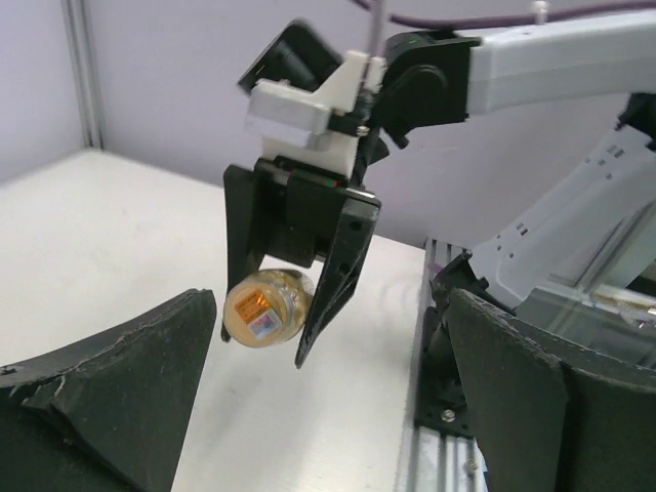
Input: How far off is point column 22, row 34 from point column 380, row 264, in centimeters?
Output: About 69.0 cm apart.
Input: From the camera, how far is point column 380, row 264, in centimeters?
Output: Close to 67.1 cm.
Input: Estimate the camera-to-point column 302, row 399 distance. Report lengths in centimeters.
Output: Somewhere near 43.9 cm.
